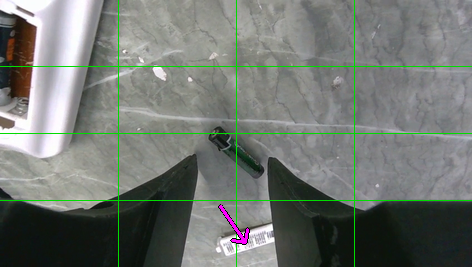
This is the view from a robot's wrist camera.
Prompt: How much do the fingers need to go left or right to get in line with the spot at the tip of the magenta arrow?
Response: 0.4 inches right.

